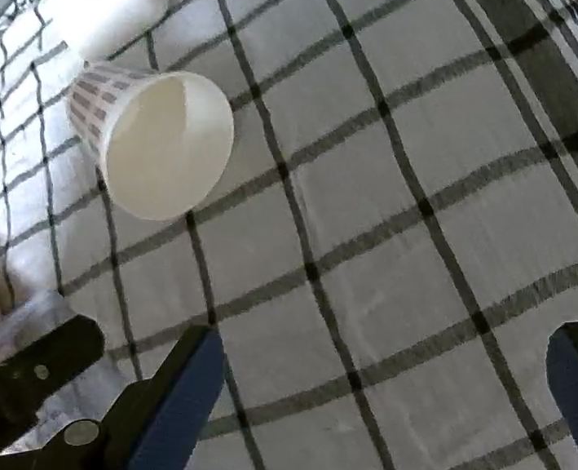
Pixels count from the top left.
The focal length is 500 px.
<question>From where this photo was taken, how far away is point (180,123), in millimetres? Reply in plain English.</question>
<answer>From the lens, point (180,123) is about 243 mm away.</answer>
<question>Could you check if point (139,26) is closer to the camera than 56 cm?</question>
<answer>yes</answer>
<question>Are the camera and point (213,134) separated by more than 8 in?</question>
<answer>yes</answer>
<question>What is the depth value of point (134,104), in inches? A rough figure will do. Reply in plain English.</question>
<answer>Measured from the camera, point (134,104) is 8 in away.</answer>
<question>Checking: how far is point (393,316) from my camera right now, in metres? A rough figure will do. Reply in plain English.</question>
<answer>Point (393,316) is at a depth of 0.21 m.</answer>
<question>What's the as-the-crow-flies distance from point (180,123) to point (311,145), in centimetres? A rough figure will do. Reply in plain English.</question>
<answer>The estimated distance from point (311,145) to point (180,123) is 7 cm.</answer>
